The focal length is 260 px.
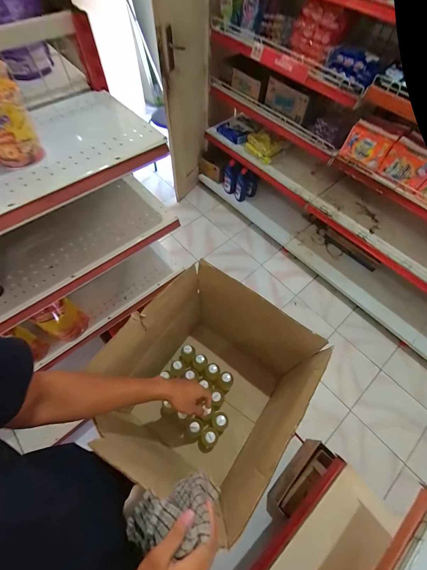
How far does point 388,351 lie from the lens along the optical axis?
1444mm

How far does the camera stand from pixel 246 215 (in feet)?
6.259

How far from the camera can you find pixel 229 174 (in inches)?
70.77

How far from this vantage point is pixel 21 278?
2.116ft

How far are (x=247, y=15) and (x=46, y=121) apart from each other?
1.183m

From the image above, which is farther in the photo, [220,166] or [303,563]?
[220,166]

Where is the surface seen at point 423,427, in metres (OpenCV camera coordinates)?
(1.012, 0.687, 1.240)

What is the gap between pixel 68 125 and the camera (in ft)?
2.125

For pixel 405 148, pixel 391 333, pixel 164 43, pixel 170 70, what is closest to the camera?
pixel 405 148

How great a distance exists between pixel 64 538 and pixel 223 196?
6.187ft

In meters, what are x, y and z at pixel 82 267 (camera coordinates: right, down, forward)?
(-0.347, -0.047, 0.683)

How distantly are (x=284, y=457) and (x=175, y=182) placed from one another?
1799mm

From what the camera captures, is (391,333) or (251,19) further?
(391,333)

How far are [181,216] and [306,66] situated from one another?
1136 millimetres

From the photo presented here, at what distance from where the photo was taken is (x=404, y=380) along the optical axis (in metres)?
1.366

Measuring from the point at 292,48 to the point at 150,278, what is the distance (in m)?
1.145

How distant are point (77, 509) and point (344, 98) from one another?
1475 millimetres

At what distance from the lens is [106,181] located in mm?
513

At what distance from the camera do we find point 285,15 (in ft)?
3.527

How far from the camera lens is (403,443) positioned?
1221mm

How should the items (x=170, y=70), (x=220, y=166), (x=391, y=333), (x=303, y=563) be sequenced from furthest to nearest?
(x=220, y=166)
(x=391, y=333)
(x=170, y=70)
(x=303, y=563)

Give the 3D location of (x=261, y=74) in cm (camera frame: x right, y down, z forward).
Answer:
(22.9, -101.2, 123.6)
